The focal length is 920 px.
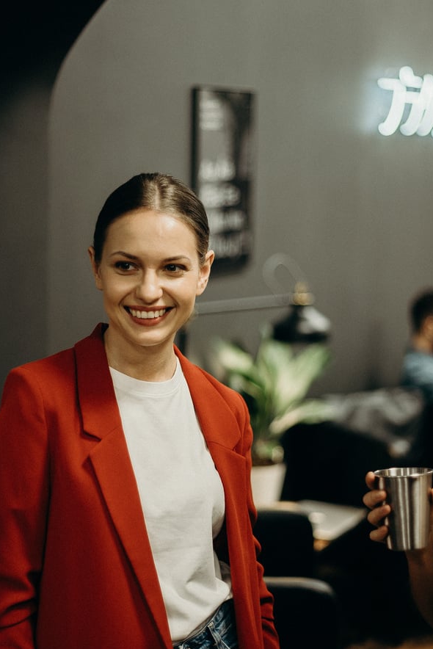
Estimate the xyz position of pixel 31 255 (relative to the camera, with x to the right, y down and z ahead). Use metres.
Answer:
(-0.48, -0.18, 2.41)

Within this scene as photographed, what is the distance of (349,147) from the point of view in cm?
577

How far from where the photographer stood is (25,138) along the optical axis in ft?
7.69

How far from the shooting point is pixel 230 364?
14.8 ft

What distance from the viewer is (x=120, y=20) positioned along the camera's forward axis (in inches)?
164

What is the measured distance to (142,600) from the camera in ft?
4.98

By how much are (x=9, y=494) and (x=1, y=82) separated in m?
1.16

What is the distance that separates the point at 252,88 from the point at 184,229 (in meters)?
3.61

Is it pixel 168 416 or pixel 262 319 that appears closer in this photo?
pixel 168 416

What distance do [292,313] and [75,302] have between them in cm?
124

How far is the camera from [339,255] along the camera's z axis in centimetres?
578

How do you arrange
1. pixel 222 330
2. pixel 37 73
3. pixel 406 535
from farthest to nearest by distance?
pixel 222 330
pixel 37 73
pixel 406 535

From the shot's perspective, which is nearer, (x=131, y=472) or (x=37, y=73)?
(x=131, y=472)

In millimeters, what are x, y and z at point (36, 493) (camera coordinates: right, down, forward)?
(-288, 271, 1482)

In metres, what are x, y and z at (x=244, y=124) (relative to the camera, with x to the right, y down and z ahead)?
(0.15, -1.06, 4.92)

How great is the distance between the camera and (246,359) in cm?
454

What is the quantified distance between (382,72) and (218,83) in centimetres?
167

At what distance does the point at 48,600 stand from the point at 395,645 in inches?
126

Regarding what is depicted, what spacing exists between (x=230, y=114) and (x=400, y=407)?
70.9 inches

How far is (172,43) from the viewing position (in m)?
4.47

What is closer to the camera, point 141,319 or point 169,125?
point 141,319

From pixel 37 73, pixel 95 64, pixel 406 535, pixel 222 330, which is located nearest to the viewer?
pixel 406 535

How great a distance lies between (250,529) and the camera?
1.71 metres
